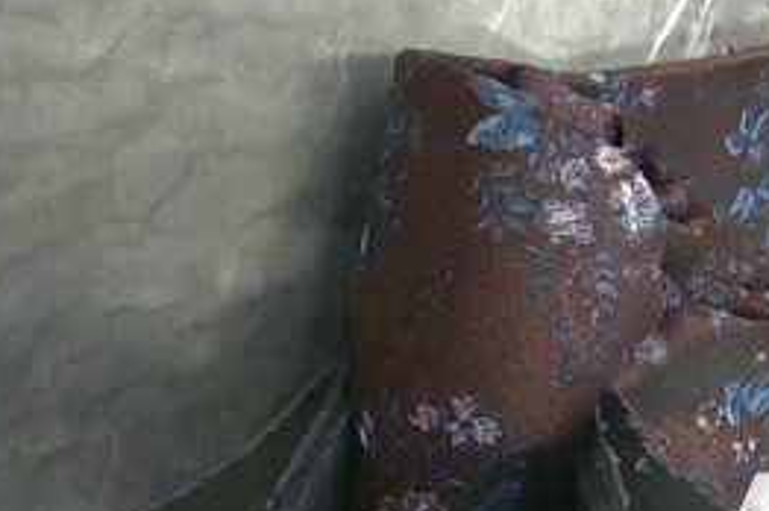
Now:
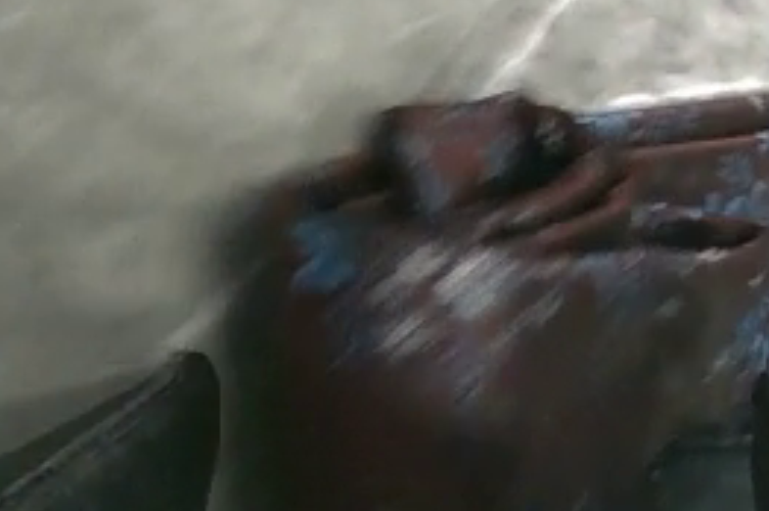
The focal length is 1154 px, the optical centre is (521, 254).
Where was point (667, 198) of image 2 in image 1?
moved
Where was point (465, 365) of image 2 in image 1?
moved
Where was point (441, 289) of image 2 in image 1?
moved
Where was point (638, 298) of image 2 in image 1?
moved
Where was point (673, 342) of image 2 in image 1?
moved
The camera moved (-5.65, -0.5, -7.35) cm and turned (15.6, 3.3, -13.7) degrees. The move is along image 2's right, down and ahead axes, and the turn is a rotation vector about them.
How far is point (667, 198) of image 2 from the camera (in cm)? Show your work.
Same point in image 1: it moved, so can't triangulate
Estimated depth ≈ 20.0 cm
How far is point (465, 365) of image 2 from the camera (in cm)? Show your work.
Same point in image 1: it moved, so can't triangulate
Estimated depth ≈ 15.1 cm
